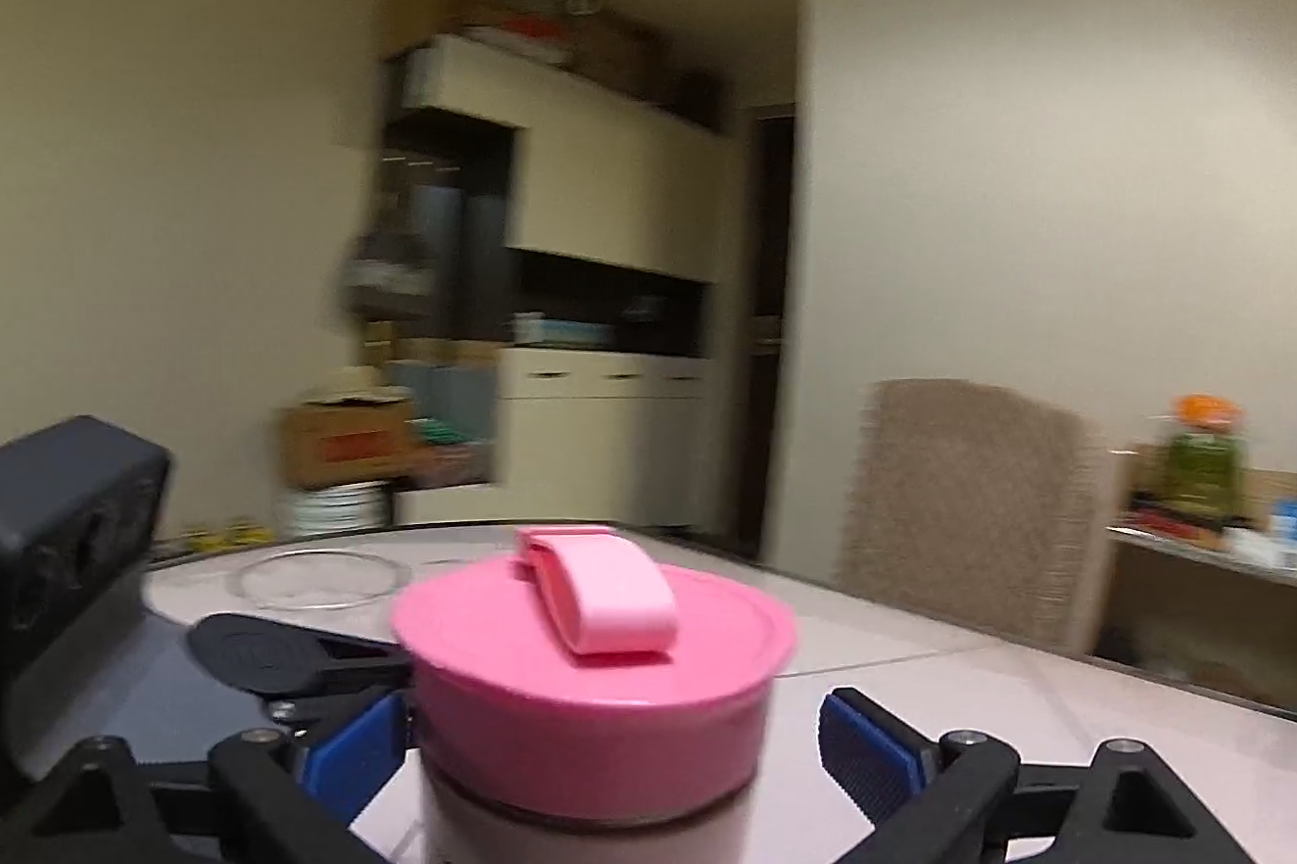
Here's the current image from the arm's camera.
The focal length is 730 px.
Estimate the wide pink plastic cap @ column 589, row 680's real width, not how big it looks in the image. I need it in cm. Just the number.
8.3
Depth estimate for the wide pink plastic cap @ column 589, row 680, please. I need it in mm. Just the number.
135
